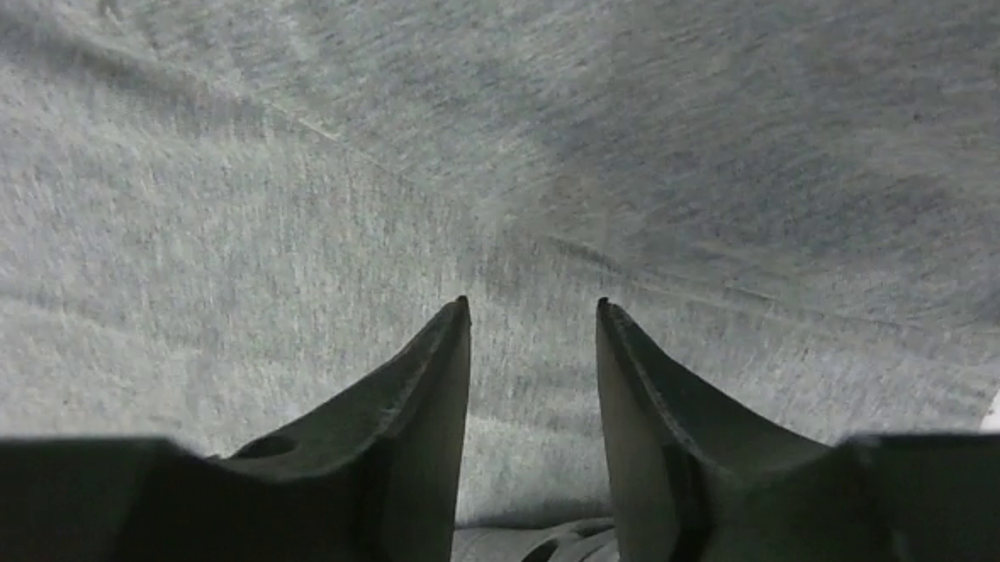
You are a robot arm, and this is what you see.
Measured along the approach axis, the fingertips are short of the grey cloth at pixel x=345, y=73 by 3.8 centimeters.
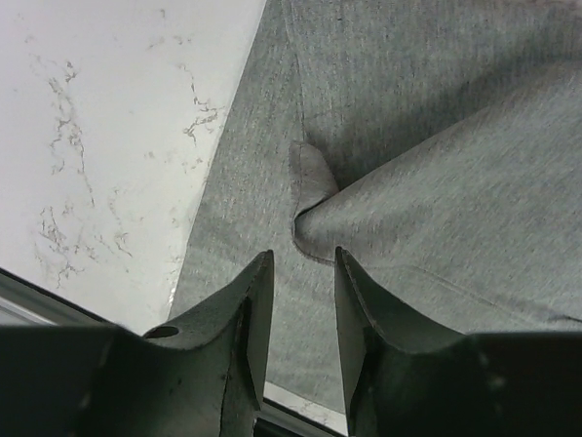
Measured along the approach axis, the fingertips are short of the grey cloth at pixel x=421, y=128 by 6.7 centimeters.
